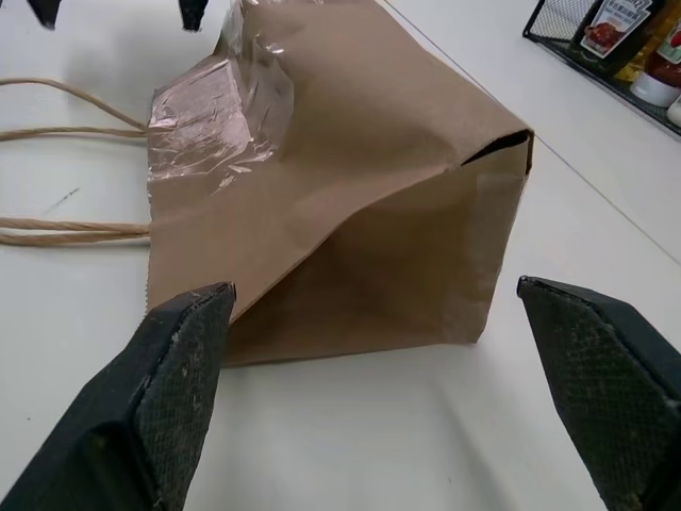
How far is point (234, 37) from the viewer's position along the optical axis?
0.701 ft

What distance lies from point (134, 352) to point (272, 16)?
170 millimetres

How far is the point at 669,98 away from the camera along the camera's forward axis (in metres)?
0.51

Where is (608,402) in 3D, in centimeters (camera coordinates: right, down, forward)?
(4.6, 2.5, 7.0)

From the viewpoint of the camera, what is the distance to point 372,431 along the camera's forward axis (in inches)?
5.77

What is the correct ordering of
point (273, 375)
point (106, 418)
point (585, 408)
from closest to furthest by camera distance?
point (106, 418), point (585, 408), point (273, 375)

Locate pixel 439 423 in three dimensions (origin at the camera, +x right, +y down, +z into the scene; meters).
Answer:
(0.039, 0.063, 0.155)

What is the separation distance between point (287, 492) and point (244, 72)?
0.18 meters

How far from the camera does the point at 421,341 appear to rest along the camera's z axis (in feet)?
0.57

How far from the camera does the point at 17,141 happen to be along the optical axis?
20.5 cm

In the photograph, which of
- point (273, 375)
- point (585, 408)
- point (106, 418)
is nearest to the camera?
point (106, 418)

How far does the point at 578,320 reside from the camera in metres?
0.08

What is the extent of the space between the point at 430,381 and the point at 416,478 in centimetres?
3.7

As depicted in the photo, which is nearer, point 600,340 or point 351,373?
point 600,340

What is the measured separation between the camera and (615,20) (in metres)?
0.50

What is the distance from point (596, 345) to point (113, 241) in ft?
0.59

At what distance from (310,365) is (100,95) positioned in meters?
0.21

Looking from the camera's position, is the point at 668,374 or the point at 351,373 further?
the point at 351,373

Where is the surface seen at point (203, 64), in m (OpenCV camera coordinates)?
(-0.076, -0.110, 0.243)

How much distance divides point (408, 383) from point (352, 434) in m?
0.03

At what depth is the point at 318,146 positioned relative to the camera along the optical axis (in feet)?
0.48

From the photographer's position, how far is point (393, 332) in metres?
0.17

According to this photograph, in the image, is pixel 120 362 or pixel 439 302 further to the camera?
pixel 439 302
